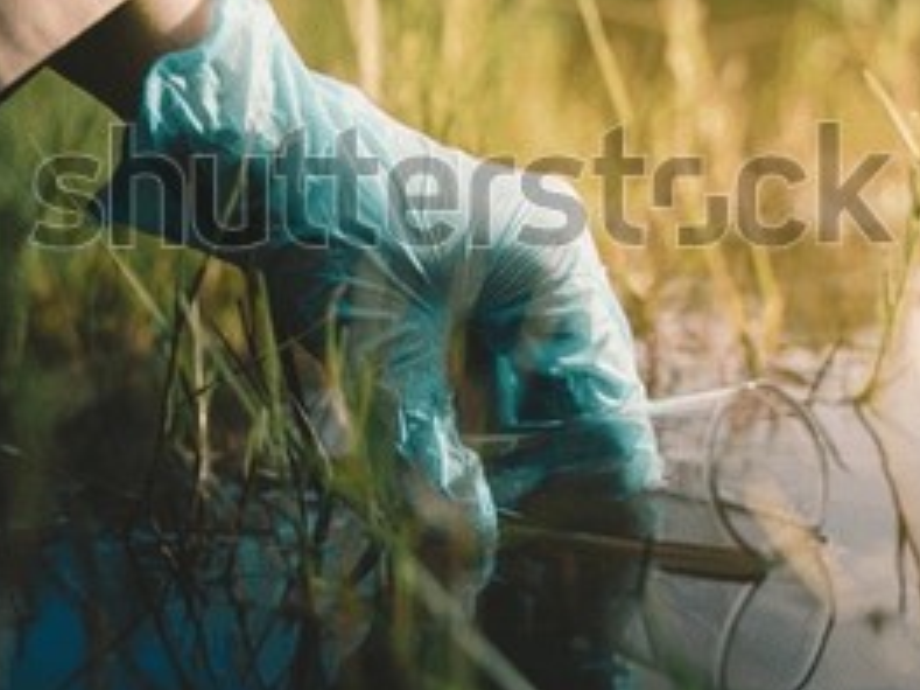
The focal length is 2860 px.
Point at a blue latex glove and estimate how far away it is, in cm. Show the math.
Location: (390, 260)
Edge pixels: (159, 64), (648, 478)
Span in the image = sqrt((648 - 159)^2 + (478 - 64)^2) = 641 px
True span: about 17.0 cm
Distance from the camera = focal length * true span / span in the image = 2860 * 17.0 / 641 = 75.9 cm
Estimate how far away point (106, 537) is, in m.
0.689
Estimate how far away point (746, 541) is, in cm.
68.8
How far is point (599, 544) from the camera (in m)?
0.681
